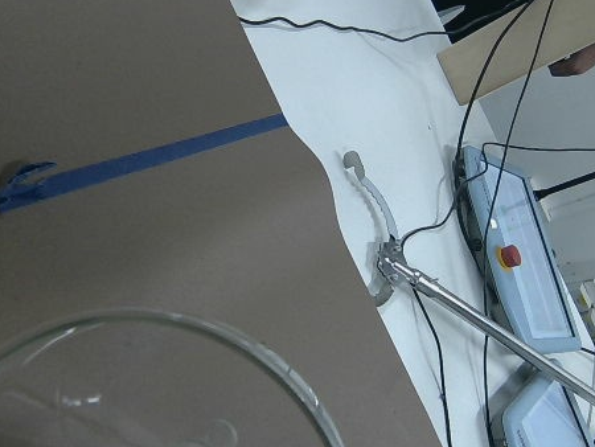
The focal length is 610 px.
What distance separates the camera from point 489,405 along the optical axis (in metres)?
0.742

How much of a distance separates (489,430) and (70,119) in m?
0.609

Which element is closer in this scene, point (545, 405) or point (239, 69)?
point (239, 69)

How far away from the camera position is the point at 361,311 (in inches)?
16.97

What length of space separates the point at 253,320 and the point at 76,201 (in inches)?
4.69

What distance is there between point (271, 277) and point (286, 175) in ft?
0.252

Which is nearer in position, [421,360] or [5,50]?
[5,50]

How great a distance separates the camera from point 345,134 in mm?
701

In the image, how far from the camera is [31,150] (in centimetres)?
28.7

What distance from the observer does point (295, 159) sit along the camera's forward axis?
428mm

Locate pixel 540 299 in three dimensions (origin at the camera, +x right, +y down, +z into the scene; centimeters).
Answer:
(35.0, 10.9, 88.3)

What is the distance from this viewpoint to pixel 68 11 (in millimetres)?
327

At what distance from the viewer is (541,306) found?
878 millimetres

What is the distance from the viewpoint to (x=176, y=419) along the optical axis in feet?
0.932

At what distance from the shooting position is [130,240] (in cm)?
31.0

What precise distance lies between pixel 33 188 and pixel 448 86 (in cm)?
79.6

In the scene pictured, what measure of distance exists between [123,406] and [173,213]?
0.108m

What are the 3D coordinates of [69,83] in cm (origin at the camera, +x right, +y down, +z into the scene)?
(-11.6, -7.1, 31.3)

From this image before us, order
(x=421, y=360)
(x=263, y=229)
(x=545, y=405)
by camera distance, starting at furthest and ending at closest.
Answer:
(x=545, y=405), (x=421, y=360), (x=263, y=229)

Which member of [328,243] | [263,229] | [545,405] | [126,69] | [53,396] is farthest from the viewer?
[545,405]

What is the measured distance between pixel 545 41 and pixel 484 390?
499mm

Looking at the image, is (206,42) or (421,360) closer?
(206,42)

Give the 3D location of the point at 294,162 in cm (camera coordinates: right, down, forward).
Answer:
(-0.2, -4.3, 42.8)
